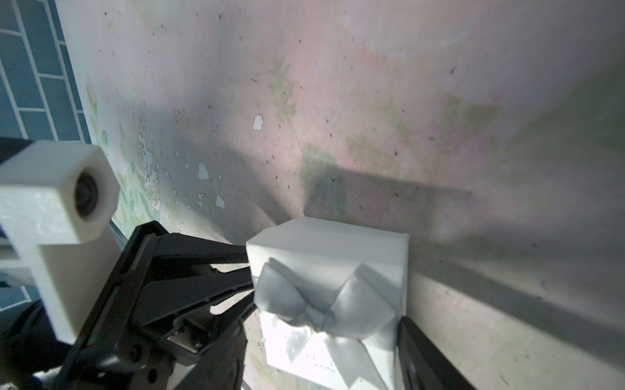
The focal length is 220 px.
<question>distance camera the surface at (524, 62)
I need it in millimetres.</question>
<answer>75</answer>
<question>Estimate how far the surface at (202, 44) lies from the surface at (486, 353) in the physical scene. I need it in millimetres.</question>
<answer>263</answer>
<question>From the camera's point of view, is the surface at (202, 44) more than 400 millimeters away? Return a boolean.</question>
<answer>false</answer>
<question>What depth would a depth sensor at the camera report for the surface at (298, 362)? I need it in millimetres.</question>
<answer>110</answer>
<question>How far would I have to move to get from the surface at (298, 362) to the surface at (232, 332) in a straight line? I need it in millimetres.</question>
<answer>45</answer>
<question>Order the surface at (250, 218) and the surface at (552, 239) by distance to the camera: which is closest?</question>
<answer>surface at (552, 239)</answer>
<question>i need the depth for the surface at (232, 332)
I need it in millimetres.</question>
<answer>84</answer>
